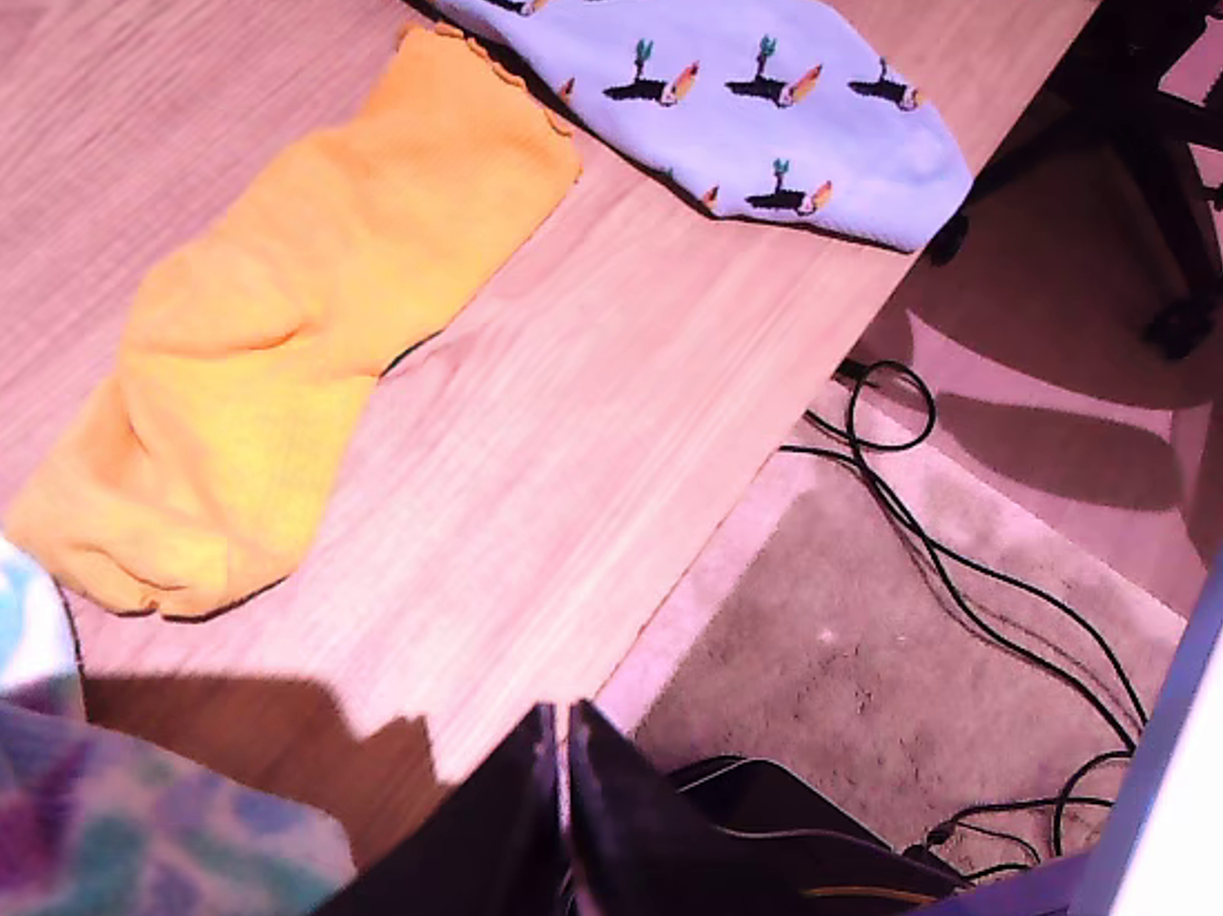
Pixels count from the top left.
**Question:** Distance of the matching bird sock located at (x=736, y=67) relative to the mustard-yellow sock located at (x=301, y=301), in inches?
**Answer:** 6.9

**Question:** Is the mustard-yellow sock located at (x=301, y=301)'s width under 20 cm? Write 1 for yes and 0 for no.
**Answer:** 1

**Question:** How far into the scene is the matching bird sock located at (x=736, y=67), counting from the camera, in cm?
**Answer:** 34.9

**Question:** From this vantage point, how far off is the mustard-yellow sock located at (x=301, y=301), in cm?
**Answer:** 29.1

